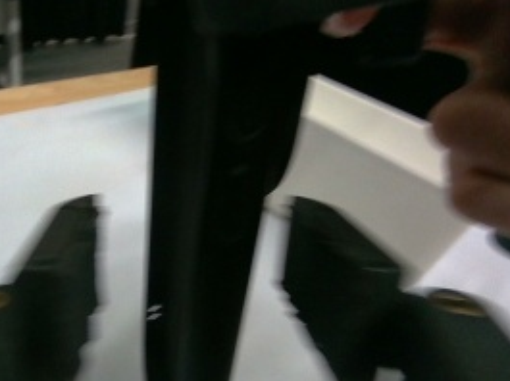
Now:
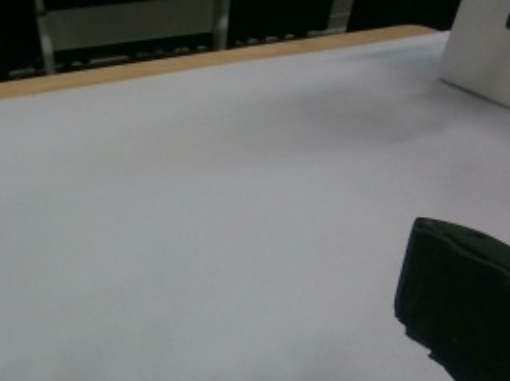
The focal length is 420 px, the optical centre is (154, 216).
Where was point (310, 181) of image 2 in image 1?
hidden
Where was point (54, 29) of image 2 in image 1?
out of view
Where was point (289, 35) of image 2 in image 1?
[90, 38]
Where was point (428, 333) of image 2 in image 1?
on the gripper
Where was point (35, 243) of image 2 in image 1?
out of view
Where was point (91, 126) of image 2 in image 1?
out of view
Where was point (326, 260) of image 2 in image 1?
out of view
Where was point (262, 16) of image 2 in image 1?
[61, 17]
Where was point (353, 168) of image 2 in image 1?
hidden
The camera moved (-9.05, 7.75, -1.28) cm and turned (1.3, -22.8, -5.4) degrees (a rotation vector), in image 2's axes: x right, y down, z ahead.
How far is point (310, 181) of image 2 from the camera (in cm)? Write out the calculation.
Match in image 1: hidden, so can't triangulate
Estimated depth ≈ 28.1 cm
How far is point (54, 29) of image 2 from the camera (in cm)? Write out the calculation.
Match in image 1: out of view, so can't triangulate
Estimated depth ≈ 160.8 cm
